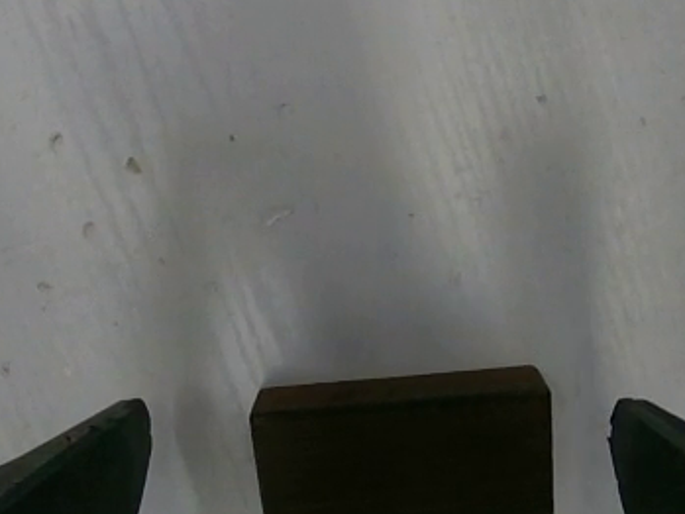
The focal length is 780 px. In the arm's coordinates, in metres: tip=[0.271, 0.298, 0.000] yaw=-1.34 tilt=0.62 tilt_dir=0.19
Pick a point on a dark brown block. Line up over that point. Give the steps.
Dark brown block: at (430, 450)
Where the gripper would land: (385, 397)
Error right in the picture ≈ 0.009 m
Error up in the picture ≈ -0.011 m
Picture right, in the arm's axes = (cos(yaw), sin(yaw)) = (cos(-1.34), sin(-1.34)) = (0.229, -0.973)
Picture up, in the arm's axes = (-sin(yaw), cos(yaw)) = (0.973, 0.229)
Move = error right · picture right + error up · picture up = 0.009 · (0.229, -0.973) + (-0.011) · (0.973, 0.229) = (-0.009, -0.011) m
Target = tip + move = (0.271, 0.298) + (-0.009, -0.011) = (0.262, 0.287) m
Distance to move = √((-0.009)² + (-0.011)²) = 0.014 m
Lined up before the move (within 0.02 m)? 0.014 < 0.02, so yes
